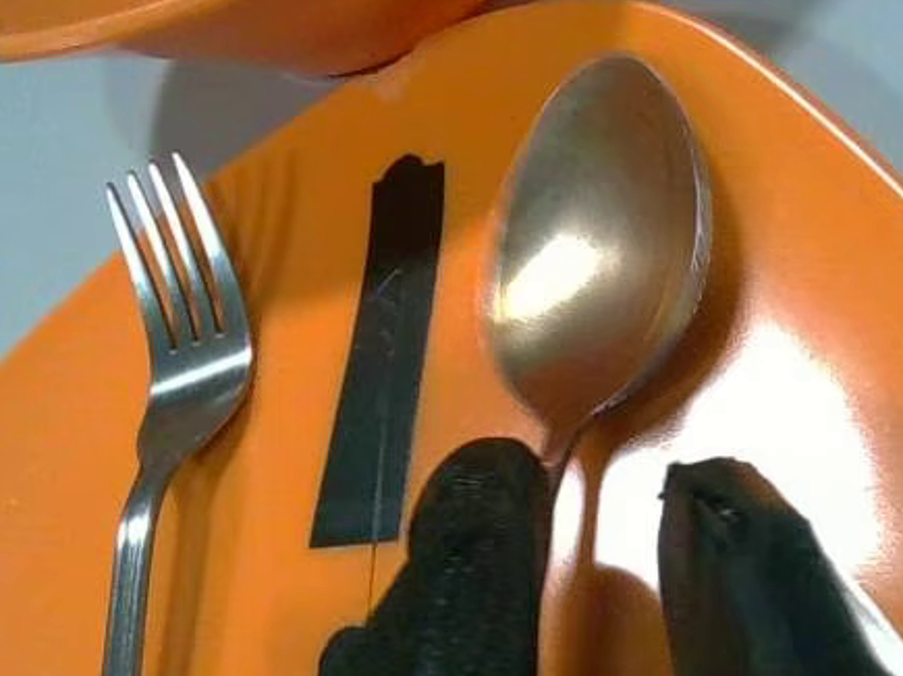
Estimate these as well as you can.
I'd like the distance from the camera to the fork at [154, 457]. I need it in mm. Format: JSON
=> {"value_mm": 155}
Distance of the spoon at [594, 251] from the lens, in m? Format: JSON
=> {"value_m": 0.112}
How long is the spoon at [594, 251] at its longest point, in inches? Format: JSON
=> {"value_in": 2.0}
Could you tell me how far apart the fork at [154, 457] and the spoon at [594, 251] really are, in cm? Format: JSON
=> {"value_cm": 9.3}
